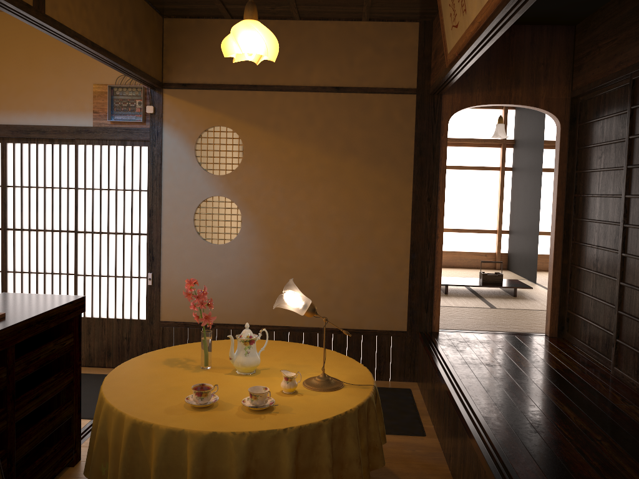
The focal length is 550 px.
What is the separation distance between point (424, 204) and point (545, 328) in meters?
1.51

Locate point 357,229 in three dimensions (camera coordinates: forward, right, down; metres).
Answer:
(4.70, 0.33, 0.05)

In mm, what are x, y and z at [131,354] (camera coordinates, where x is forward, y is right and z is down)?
(4873, -1652, 1155)

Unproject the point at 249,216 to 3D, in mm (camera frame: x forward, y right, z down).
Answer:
(4735, -601, -58)

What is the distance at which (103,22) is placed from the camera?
3.56 metres

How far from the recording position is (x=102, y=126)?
4745 millimetres

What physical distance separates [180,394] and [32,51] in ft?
12.1

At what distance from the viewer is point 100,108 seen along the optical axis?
474 centimetres

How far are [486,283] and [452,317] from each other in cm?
154

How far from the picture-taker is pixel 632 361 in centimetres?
351

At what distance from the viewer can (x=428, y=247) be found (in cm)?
467

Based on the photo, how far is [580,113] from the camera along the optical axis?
451 cm

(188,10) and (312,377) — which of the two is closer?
(312,377)

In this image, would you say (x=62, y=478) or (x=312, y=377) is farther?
(x=62, y=478)

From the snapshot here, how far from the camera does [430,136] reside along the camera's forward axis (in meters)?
4.62

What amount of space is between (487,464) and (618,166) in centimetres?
242

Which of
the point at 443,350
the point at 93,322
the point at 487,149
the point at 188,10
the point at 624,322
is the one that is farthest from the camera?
the point at 487,149

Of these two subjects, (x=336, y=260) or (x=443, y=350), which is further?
(x=336, y=260)

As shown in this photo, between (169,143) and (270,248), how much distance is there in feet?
4.10

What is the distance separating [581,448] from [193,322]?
10.5 feet

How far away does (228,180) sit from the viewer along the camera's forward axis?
473 centimetres

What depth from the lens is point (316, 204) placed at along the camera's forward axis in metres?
4.70

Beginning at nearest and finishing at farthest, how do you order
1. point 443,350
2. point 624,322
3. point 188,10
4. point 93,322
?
1. point 624,322
2. point 443,350
3. point 188,10
4. point 93,322
